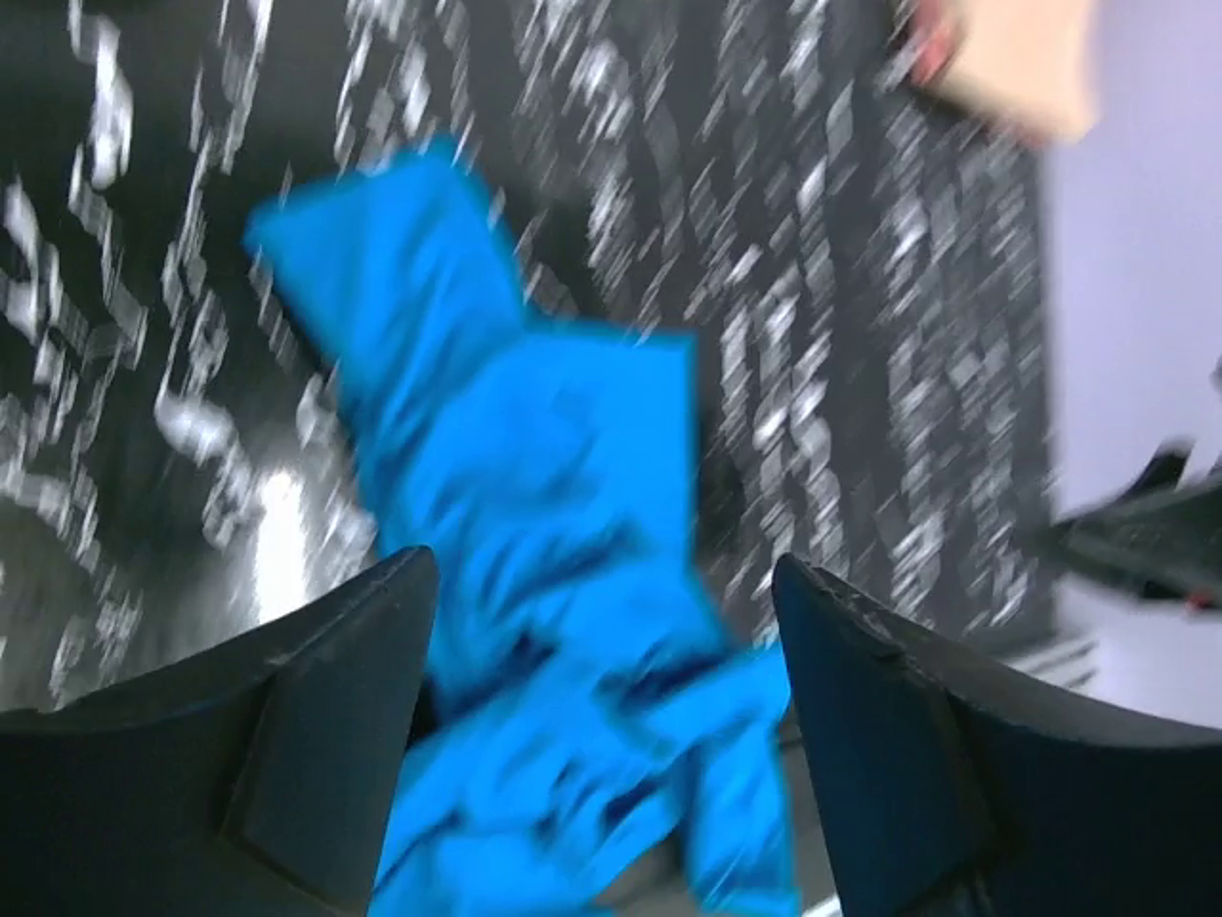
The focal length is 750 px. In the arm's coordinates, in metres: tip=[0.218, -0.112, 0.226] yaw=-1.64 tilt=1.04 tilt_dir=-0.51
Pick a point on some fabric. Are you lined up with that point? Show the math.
Fabric: pixel (524, 447)
Going straight down, the gripper lands at: (310, 517)
Gap right in the image ≈ 0.101 m
Gap up in the image ≈ 0.034 m
Image right, in the arm's axes = (cos(yaw), sin(yaw)) = (cos(-1.64), sin(-1.64)) = (-0.069, -0.998)
Image up, in the arm's axes = (-sin(yaw), cos(yaw)) = (0.998, -0.069)
Move = gap right * image right + gap up * image up = 0.101 * (-0.069, -0.998) + 0.034 * (0.998, -0.069) = (0.027, -0.103) m
New position = tip + move = (0.218, -0.112) + (0.027, -0.103) = (0.245, -0.215) m
Distance to move = sqrt(0.027^2 + (-0.103)^2) = 0.106 m
Lined up (within 0.02 m)? 0.106 >= 0.02, so no
